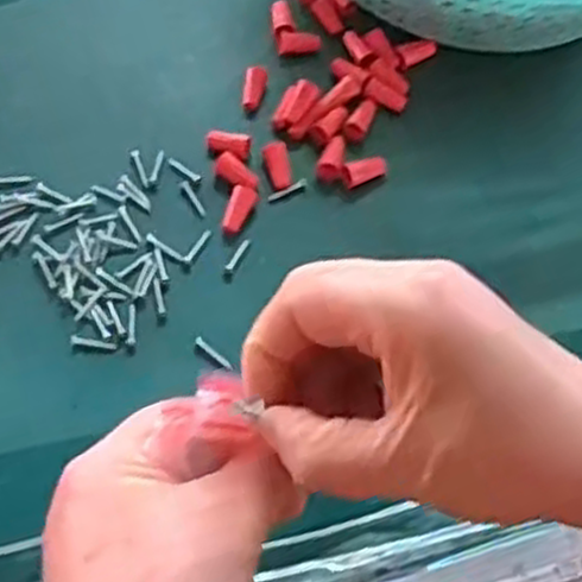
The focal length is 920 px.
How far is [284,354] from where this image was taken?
0.959 ft

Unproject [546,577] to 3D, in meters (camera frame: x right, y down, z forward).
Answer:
(0.105, 0.117, 0.391)

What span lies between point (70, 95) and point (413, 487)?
297 mm

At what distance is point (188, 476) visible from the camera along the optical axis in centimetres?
30.3

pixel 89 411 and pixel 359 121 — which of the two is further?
pixel 359 121

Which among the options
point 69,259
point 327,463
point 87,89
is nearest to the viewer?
point 327,463

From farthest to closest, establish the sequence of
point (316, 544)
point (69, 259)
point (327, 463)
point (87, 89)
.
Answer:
point (87, 89) → point (69, 259) → point (316, 544) → point (327, 463)

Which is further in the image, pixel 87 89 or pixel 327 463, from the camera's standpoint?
pixel 87 89

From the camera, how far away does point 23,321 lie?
0.42m

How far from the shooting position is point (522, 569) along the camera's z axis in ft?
1.28

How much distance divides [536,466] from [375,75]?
0.27m

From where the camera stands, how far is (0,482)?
0.40 metres

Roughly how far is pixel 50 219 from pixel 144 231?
4.6cm

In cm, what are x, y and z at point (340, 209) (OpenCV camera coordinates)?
(2.5, -4.1, 46.5)

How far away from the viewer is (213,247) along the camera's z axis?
1.461 ft

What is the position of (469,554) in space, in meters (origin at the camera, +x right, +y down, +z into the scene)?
(0.074, 0.108, 0.391)

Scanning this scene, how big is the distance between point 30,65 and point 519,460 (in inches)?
13.33

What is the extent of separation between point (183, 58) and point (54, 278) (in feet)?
0.47

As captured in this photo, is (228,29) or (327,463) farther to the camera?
(228,29)

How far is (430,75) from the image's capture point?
494mm

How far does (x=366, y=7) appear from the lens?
0.49m

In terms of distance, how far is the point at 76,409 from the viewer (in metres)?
0.41

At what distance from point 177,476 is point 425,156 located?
25.1 centimetres
